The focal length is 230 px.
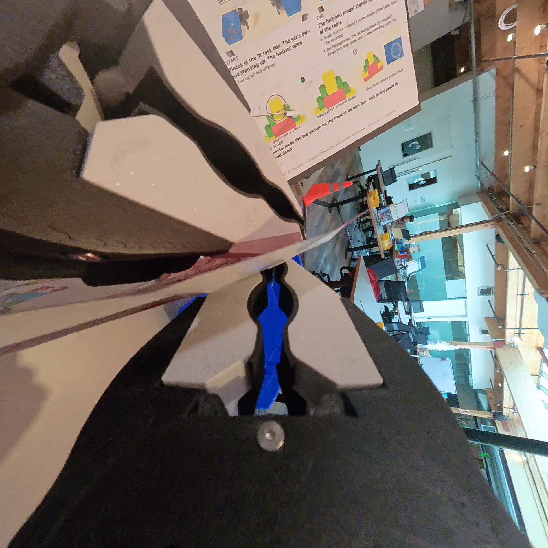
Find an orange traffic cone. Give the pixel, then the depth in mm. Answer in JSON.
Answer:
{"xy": [321, 191], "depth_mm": 3147}

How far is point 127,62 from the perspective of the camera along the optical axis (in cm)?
6.5

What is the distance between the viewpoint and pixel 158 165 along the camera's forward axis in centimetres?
5.8

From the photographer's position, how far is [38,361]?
241 mm

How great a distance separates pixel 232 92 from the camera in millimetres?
86

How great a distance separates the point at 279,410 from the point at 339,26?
1.010 m

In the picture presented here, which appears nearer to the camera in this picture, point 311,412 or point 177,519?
point 177,519

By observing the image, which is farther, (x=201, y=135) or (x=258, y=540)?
(x=201, y=135)

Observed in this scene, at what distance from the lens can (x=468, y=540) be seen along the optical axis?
0.037 metres

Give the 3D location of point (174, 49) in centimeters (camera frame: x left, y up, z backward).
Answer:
(2.9, 6.4, -6.7)

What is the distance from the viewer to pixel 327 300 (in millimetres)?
93

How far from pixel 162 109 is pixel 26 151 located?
4.0 cm

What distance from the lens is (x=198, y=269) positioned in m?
0.078

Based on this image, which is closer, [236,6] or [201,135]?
[201,135]

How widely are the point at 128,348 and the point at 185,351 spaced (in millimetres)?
305

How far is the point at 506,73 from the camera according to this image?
497.7cm

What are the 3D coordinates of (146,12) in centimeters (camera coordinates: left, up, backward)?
(3.3, 6.8, -6.1)

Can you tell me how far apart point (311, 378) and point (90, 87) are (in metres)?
0.107
